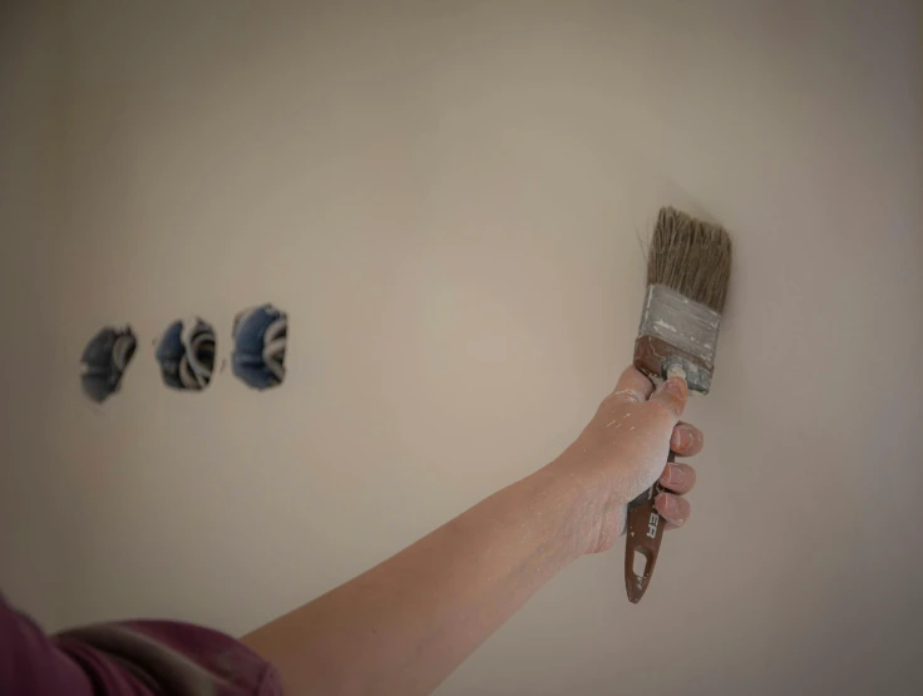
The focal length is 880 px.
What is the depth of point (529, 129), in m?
0.591
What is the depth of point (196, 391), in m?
0.716
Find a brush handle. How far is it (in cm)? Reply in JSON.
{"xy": [642, 539], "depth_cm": 50.5}
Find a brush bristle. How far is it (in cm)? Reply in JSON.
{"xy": [690, 257], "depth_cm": 52.6}
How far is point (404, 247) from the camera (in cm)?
62.8
